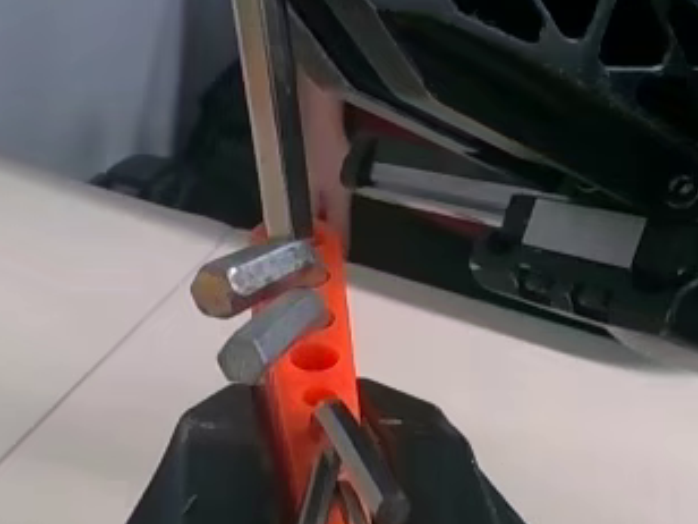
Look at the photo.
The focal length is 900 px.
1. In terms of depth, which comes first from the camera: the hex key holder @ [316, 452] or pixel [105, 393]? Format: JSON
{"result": "hex key holder @ [316, 452]"}
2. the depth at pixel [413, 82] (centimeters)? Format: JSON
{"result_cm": 9}
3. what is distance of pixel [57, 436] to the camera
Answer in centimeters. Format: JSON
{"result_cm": 36}
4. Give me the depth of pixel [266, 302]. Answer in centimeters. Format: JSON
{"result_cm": 9}
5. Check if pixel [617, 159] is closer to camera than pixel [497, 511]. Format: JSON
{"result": false}
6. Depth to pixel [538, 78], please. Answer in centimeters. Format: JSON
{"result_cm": 9}
